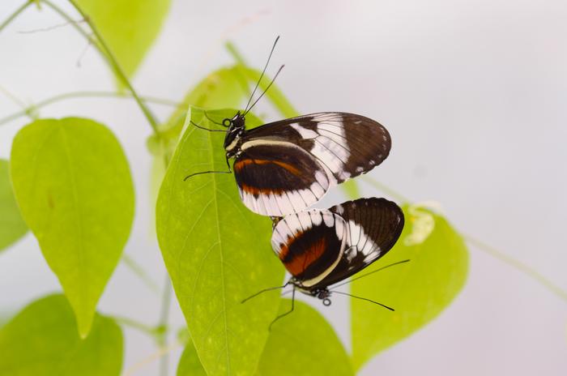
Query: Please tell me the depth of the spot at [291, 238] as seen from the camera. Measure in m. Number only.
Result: 0.201
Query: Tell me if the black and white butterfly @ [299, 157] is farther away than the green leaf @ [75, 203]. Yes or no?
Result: no
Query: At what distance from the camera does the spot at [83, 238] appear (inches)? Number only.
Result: 9.8
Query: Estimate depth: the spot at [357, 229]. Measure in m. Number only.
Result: 0.202
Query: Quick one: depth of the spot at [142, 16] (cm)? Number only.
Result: 32.0
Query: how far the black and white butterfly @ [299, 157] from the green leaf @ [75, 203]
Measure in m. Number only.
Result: 0.080
